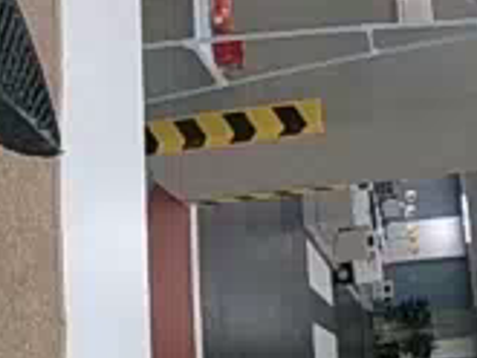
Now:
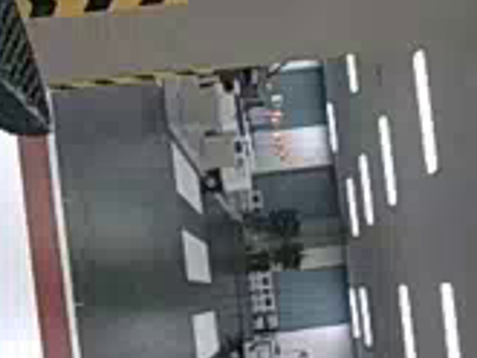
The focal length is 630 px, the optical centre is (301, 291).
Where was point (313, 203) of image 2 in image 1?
[446, 294]
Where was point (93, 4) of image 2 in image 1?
[238, 136]
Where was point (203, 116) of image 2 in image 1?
[338, 214]
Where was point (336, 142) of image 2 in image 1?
[470, 234]
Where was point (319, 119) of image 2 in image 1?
[453, 210]
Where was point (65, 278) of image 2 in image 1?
out of view
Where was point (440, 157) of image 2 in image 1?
out of view
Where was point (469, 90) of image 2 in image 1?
out of view
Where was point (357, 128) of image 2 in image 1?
out of view
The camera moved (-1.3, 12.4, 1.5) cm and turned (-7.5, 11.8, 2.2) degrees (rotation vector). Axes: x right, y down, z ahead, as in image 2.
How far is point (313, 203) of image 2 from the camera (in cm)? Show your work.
In image 1: (446, 294)
Lens distortion: small
With the camera's turn undone = (446, 294) rotated by (7.5, -11.8, -2.2) degrees = (313, 209)
Parallax in y = 209 - 203 = 6 px, too small to triangulate
Depth ~ 1068.8 cm
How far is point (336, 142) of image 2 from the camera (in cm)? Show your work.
In image 1: (470, 234)
Lens distortion: small
With the camera's turn undone = (470, 234) rotated by (7.5, -11.8, -2.2) degrees = (334, 148)
Parallax in y = 148 - 142 = 6 px, too small to triangulate
Depth ~ 1020.7 cm
